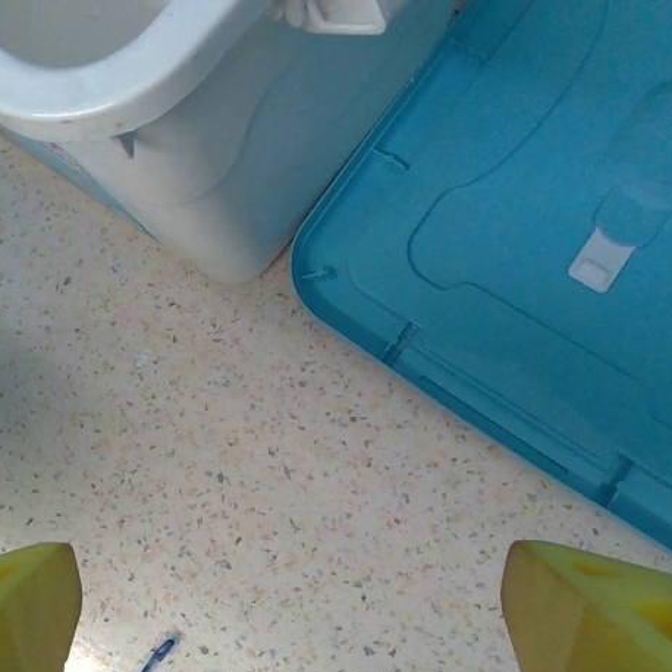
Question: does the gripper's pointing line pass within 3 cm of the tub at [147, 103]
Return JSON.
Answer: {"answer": false}

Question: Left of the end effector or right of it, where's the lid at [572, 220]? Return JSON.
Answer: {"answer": "right"}

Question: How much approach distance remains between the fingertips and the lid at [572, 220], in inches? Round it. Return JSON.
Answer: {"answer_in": 8}

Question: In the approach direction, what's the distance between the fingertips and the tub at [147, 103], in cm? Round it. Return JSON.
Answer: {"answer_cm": 7}

